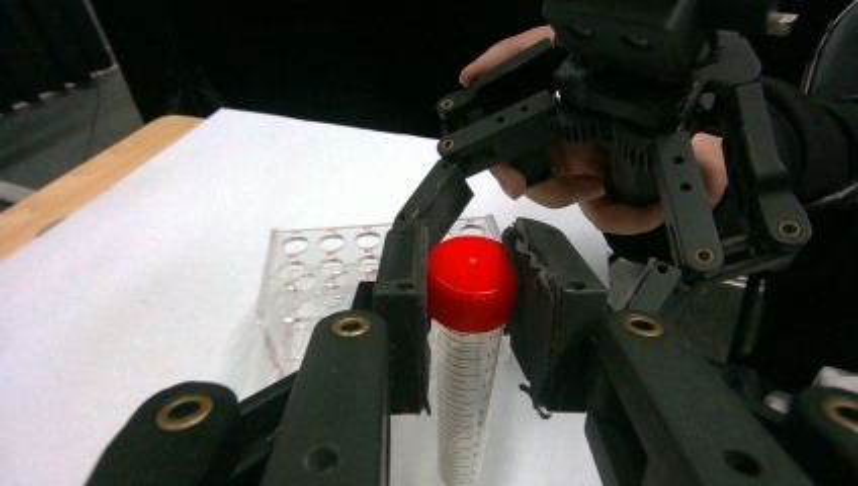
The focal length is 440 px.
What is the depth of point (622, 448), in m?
0.066
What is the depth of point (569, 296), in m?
0.070
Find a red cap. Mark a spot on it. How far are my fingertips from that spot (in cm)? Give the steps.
Where the fingertips would meet: at (466, 272), depth: about 11.4 cm
Red cap: at (472, 288), depth: about 8.2 cm
Ahead = object depth - fingertip depth = 8.2 - 11.4 = -3.2 cm
Right of the fingertips: about -0.1 cm
Down from the fingertips: about 0.1 cm
Distance = sqrt(ahead^2 + right^2 + down^2) = sqrt((-3.2)^2 + (-0.1)^2 + 0.1^2) = 3.2 cm
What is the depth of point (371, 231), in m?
0.305
